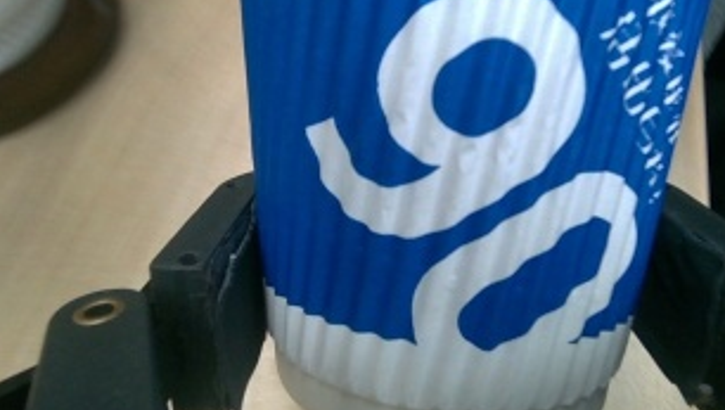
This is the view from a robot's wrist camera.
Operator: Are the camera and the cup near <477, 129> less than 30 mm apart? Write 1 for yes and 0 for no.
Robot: 0
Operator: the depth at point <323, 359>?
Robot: The depth of point <323, 359> is 71 mm.
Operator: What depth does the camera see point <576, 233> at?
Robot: Along the camera's viewing axis, point <576, 233> is 60 mm out.
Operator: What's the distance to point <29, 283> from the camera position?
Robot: The distance between the lens and point <29, 283> is 160 mm.
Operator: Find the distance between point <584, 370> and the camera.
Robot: The image puts point <584, 370> at a depth of 69 mm.
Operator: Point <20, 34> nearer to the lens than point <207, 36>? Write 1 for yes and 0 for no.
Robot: 1
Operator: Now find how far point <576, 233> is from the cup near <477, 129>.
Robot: The cup near <477, 129> and point <576, 233> are 19 mm apart.
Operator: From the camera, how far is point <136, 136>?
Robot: Point <136, 136> sits 181 mm from the camera.
